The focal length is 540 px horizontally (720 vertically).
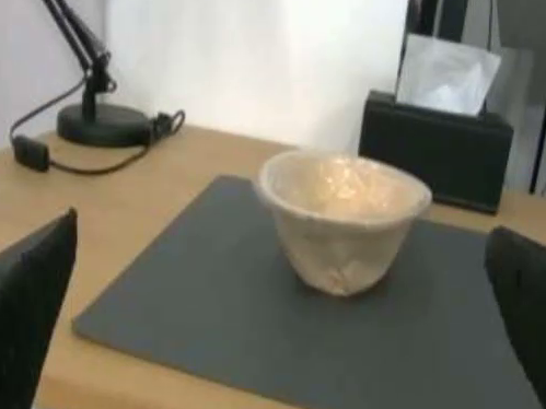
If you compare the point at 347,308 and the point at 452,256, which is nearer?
the point at 347,308

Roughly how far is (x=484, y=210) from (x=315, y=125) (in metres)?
0.31

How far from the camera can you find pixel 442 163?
76.0cm

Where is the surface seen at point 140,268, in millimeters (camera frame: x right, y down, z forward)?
(-121, 44, 476)

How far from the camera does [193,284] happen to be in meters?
0.47

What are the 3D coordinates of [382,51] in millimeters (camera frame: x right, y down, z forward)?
(178, -188, 906)

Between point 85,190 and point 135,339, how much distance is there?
0.29 m

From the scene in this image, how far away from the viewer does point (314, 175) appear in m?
0.57

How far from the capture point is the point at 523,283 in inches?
4.42

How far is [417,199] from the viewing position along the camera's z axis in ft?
1.69

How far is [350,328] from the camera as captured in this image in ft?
1.44

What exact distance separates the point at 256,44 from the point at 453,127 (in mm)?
362

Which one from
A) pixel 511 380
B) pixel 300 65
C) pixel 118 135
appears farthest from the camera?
pixel 300 65

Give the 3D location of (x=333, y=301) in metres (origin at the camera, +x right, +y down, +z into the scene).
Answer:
(0.052, 0.065, 0.475)

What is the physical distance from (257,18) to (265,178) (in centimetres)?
51.4

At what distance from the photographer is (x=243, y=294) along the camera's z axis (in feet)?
1.51

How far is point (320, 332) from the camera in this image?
1.399 ft

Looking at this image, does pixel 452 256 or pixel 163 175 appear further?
pixel 163 175

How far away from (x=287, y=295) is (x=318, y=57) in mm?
522

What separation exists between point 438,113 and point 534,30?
5.001 ft

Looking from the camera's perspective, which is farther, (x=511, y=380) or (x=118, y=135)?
(x=118, y=135)

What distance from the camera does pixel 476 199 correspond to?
757 millimetres

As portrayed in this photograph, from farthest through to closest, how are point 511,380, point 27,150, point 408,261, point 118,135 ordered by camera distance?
point 118,135 → point 27,150 → point 408,261 → point 511,380
